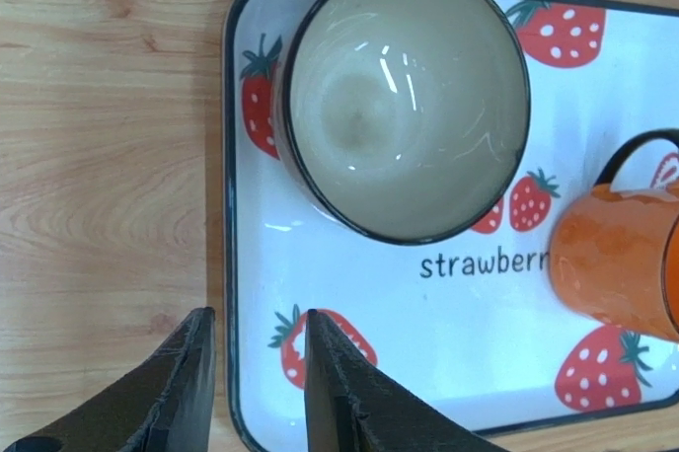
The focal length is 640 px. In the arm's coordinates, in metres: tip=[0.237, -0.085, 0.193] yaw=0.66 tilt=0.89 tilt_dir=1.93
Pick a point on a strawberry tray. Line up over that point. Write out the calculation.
Strawberry tray: pixel (448, 311)
Where the gripper would land: (138, 269)
Offset right in the picture ≈ 0.186 m
Offset up in the picture ≈ -0.029 m
Picture right, in the arm's axes = (cos(yaw), sin(yaw)) = (cos(0.66), sin(0.66)) = (0.790, 0.613)
Picture up, in the arm's axes = (-sin(yaw), cos(yaw)) = (-0.613, 0.790)
Move = offset right × picture right + offset up × picture up = 0.186 × (0.790, 0.613) + (-0.029) × (-0.613, 0.790) = (0.165, 0.091) m
New position = tip + move = (0.237, -0.085) + (0.165, 0.091) = (0.402, 0.006) m
Distance to move = √(0.165² + 0.091²) = 0.188 m
Already lined up (within 0.02 m)? 0.188 ≥ 0.02, so no
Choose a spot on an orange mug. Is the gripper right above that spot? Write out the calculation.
Orange mug: pixel (663, 252)
Where the gripper would land: (138, 269)
Offset right in the picture ≈ 0.256 m
Offset up in the picture ≈ 0.010 m
Picture right, in the arm's axes = (cos(yaw), sin(yaw)) = (cos(0.66), sin(0.66)) = (0.790, 0.613)
Picture up, in the arm's axes = (-sin(yaw), cos(yaw)) = (-0.613, 0.790)
Move = offset right × picture right + offset up × picture up = 0.256 × (0.790, 0.613) + 0.010 × (-0.613, 0.790) = (0.196, 0.165) m
New position = tip + move = (0.237, -0.085) + (0.196, 0.165) = (0.433, 0.080) m
Distance to move = √(0.196² + 0.165²) = 0.256 m
Lined up (within 0.02 m)? 0.256 ≥ 0.02, so no
